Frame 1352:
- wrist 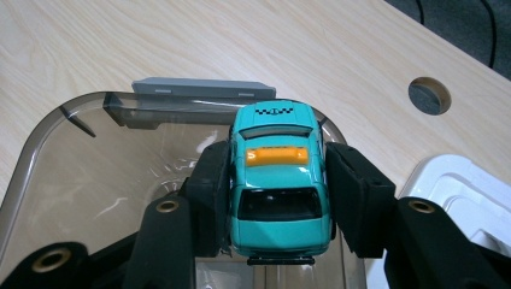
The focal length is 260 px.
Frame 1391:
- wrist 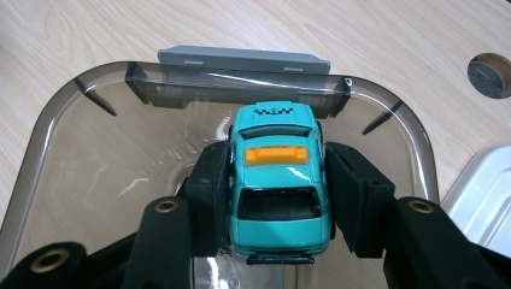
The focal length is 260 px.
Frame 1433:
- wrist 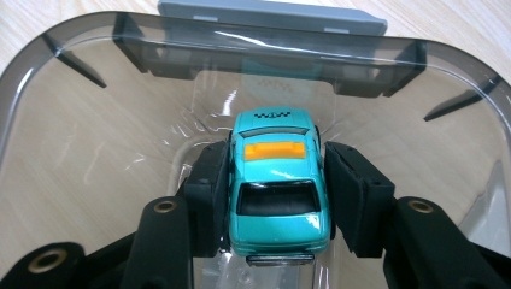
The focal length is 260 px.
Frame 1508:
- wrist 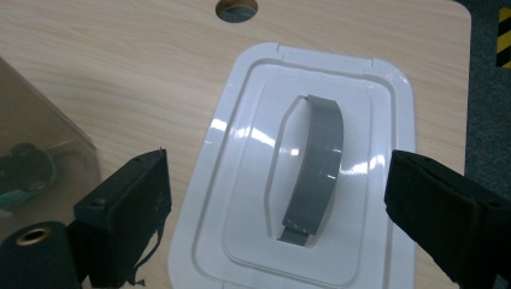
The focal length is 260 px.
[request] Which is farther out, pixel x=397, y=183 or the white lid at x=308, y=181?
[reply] white lid at x=308, y=181
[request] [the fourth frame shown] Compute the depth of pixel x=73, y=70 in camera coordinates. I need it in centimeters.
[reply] 27.4
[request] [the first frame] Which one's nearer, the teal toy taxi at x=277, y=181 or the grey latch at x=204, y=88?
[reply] teal toy taxi
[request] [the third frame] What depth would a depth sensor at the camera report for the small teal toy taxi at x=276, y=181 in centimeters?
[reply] 8.7
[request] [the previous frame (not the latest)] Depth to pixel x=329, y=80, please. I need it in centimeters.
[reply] 10.0
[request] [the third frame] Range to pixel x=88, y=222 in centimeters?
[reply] 20.2
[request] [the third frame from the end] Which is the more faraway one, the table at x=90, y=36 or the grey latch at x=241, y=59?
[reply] table
